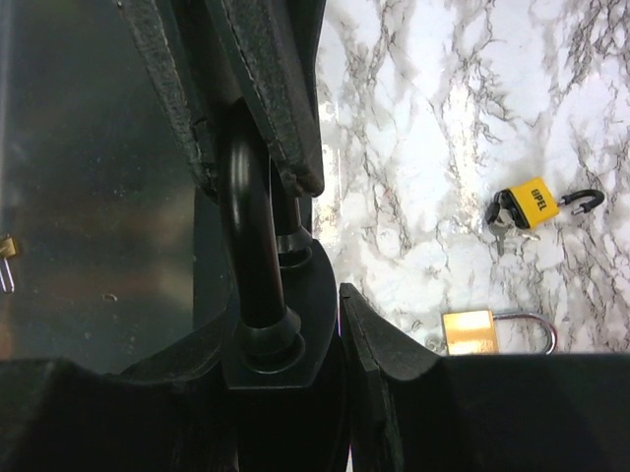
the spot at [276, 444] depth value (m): 0.086
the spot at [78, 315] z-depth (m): 0.556
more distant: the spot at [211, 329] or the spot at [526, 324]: spot at [526, 324]
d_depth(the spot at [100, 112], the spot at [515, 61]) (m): 0.144
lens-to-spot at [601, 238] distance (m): 0.395
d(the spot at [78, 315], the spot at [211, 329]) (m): 0.568
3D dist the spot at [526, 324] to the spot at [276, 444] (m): 0.398
